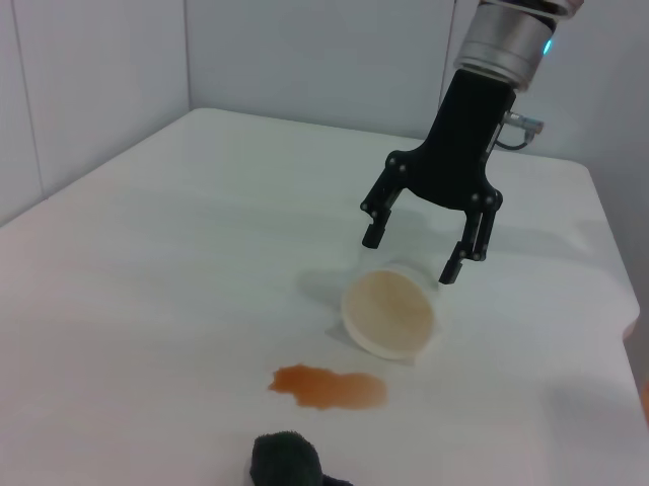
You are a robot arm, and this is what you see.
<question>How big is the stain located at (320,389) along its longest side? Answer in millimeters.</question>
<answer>It comes to about 79 millimeters.</answer>
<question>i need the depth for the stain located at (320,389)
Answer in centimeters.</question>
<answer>It's about 42.9 centimeters away.</answer>
